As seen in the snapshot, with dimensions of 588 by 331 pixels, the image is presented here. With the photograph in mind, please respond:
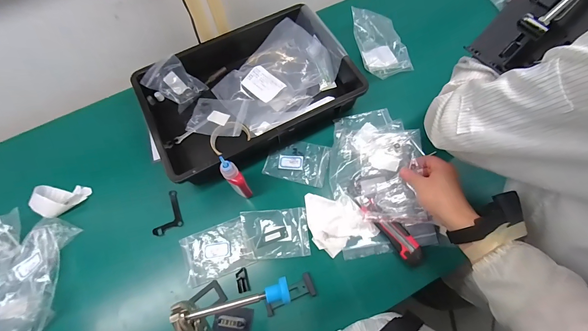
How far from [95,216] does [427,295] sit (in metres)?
1.16

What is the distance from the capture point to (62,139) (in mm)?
595

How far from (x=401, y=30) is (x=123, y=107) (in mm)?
961

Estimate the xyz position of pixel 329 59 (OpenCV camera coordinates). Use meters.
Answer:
(0.081, -0.242, 0.642)

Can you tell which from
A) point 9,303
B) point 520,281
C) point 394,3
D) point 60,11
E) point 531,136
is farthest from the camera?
point 394,3

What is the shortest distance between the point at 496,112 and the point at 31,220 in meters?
0.82

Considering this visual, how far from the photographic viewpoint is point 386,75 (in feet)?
2.19

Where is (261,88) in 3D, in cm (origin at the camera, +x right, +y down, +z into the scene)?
(-7.2, -17.1, 63.1)

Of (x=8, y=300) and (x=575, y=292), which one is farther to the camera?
(x=8, y=300)

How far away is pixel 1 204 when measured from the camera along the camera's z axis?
601 mm

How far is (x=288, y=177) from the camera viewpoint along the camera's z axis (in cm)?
59.3

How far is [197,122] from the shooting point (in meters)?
0.62

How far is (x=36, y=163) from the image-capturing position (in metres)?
0.60

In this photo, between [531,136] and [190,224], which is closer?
[531,136]

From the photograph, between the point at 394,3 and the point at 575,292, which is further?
the point at 394,3

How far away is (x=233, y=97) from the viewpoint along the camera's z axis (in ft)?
2.14

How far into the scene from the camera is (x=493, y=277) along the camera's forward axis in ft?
1.25

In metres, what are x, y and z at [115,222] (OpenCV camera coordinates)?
(-0.363, 0.116, 0.583)

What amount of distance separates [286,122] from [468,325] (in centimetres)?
102.0

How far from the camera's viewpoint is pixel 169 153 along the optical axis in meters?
0.61

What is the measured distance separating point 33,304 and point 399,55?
2.968ft

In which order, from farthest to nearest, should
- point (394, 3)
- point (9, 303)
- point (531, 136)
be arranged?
point (394, 3)
point (9, 303)
point (531, 136)

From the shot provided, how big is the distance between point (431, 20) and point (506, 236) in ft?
2.88
